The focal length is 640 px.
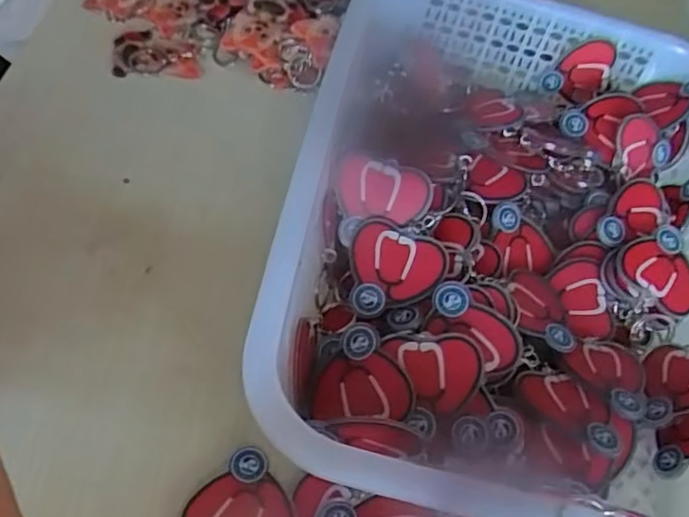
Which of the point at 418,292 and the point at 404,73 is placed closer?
the point at 418,292

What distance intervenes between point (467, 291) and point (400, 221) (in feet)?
0.17

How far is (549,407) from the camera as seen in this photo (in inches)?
12.74

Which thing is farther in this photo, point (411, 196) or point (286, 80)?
point (286, 80)

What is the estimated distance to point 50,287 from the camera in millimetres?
342

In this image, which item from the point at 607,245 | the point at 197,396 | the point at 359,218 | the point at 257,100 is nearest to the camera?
the point at 197,396

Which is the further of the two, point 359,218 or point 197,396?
point 359,218

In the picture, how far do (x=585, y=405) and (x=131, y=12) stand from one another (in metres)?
0.41

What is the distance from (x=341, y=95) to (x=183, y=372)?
0.19 meters

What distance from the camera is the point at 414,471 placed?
23.9cm

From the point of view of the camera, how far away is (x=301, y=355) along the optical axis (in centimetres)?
30.2

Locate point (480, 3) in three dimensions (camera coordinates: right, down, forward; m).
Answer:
(0.096, -0.180, 0.452)

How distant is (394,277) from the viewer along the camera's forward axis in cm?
34.1

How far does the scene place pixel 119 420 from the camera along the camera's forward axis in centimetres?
31.0

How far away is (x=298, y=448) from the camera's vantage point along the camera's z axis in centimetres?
24.1

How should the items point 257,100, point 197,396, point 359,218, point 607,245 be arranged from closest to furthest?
point 197,396, point 359,218, point 607,245, point 257,100

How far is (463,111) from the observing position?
1.417 ft

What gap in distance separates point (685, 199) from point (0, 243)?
422mm

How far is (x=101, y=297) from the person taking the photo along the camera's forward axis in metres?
0.34

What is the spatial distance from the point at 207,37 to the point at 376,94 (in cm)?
14.7

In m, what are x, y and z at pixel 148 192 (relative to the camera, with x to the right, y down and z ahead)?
(-0.121, -0.041, 0.393)

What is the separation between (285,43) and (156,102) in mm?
101

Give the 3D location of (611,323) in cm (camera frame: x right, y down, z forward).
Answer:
(15.8, 3.9, 38.1)
